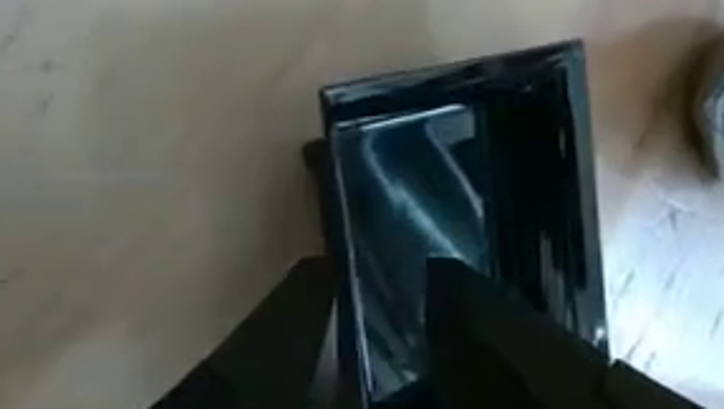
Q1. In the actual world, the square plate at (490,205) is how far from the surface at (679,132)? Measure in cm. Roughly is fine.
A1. Around 9 centimeters.

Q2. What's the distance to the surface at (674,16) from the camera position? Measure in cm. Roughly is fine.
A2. Around 20 centimeters.

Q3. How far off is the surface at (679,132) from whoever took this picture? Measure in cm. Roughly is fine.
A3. Around 21 centimeters.

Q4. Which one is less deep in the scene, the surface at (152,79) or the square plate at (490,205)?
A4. The surface at (152,79).

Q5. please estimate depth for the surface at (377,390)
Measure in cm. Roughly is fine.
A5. Around 11 centimeters.

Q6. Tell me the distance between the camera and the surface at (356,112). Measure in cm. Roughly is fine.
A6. Around 11 centimeters.

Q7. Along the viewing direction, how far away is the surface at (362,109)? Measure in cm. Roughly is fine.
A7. Around 11 centimeters.

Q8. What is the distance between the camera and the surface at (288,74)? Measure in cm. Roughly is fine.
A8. Around 12 centimeters.

